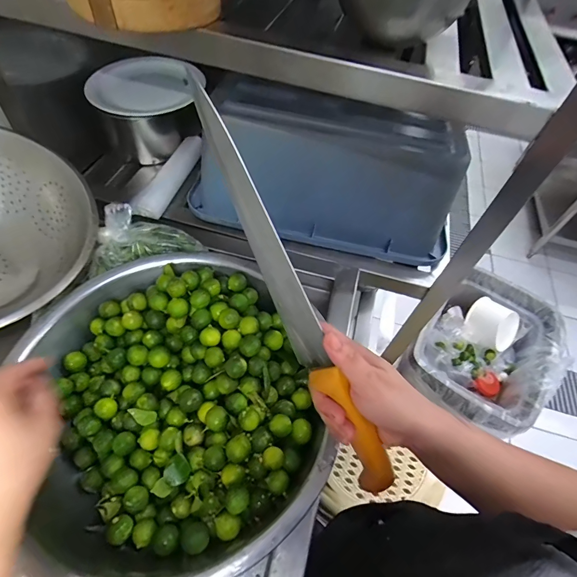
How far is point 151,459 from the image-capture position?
15.63 inches

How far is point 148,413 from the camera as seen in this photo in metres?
0.407

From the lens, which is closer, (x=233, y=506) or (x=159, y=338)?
(x=233, y=506)

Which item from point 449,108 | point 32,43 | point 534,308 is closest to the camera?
point 449,108

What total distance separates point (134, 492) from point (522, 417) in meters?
0.764

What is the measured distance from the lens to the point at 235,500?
34.5 cm

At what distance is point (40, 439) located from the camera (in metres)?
0.258

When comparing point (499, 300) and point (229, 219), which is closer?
point (229, 219)

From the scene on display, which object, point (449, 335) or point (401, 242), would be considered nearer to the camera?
point (401, 242)

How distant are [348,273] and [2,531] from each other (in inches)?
19.27

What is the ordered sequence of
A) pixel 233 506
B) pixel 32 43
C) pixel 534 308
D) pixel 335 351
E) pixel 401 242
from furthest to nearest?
pixel 534 308
pixel 32 43
pixel 401 242
pixel 233 506
pixel 335 351

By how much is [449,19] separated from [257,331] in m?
0.413

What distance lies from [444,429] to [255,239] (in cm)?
20.8

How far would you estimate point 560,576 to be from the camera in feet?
0.600

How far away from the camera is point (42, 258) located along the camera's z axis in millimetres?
556

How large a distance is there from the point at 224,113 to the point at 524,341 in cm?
92.0

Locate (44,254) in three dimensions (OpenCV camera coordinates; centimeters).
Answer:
(-38.4, -5.4, 55.8)

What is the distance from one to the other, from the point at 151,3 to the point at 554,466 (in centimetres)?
59.2

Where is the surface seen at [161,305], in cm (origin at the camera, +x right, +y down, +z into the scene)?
(-15.9, 2.1, 44.3)

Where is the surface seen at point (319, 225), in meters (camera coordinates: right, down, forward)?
(0.055, -0.113, 0.634)

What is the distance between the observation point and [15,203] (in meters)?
0.561

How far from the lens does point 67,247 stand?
1.791ft

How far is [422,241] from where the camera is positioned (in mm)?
642
